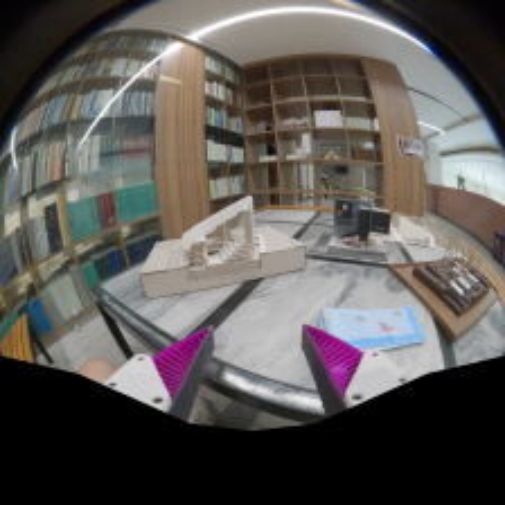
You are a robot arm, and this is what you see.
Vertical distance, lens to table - 30.8 cm
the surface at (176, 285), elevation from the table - 3.2 cm
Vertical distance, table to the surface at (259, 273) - 1.9 cm
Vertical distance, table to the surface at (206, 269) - 6.6 cm
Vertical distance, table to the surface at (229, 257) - 8.9 cm
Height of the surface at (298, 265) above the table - 1.9 cm
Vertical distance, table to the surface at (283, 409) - 0.0 cm
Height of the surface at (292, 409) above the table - 0.0 cm
